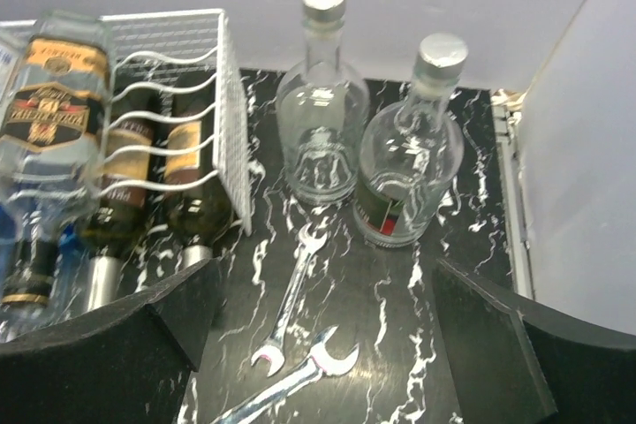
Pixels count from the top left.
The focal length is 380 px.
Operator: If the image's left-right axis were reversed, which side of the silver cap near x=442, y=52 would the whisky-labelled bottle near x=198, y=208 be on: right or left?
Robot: Right
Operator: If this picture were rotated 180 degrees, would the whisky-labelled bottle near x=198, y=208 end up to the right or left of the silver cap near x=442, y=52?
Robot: Right
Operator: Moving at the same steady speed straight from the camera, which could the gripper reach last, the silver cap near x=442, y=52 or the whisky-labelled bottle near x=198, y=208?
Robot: The whisky-labelled bottle
